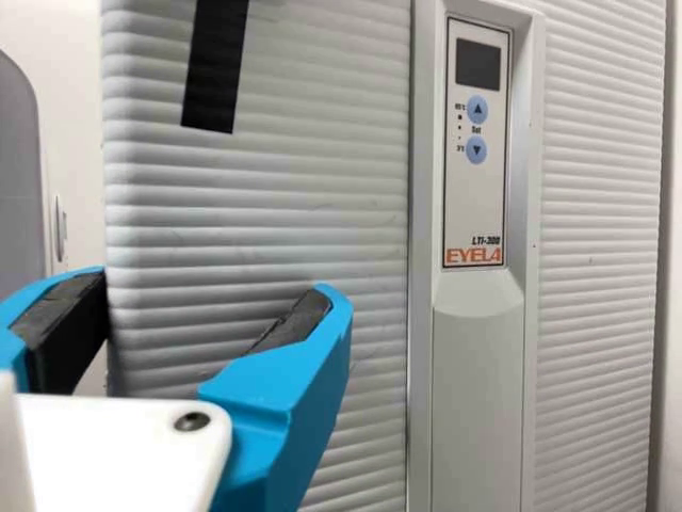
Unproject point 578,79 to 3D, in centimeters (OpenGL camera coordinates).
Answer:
(10.9, 8.1, -22.3)

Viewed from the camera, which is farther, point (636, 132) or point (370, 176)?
point (636, 132)

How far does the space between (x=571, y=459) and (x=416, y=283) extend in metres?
0.13

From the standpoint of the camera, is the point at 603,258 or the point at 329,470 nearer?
the point at 329,470

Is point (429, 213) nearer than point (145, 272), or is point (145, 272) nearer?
point (145, 272)

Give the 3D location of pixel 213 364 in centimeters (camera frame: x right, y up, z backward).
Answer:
(-4.2, -3.6, -16.1)

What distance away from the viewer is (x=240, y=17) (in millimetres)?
157

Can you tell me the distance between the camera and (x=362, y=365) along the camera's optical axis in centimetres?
18.9

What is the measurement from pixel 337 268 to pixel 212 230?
0.05 metres

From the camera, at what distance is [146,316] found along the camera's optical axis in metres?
0.15

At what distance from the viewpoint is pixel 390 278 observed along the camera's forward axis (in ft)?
0.63

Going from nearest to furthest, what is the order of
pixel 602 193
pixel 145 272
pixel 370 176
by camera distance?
pixel 145 272 → pixel 370 176 → pixel 602 193

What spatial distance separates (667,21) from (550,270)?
14.8 cm

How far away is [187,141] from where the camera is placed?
0.15 meters

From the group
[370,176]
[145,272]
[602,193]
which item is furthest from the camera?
[602,193]

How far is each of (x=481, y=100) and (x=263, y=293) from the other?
0.12m

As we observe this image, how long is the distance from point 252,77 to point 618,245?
19.2cm

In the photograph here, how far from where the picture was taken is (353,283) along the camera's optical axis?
18.4 cm

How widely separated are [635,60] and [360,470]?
0.753 ft

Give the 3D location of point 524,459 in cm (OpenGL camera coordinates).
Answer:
(8.5, -9.4, -22.3)

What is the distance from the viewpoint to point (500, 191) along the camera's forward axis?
212 mm

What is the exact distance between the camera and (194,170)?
154 mm

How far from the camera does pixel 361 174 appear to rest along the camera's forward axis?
0.598ft
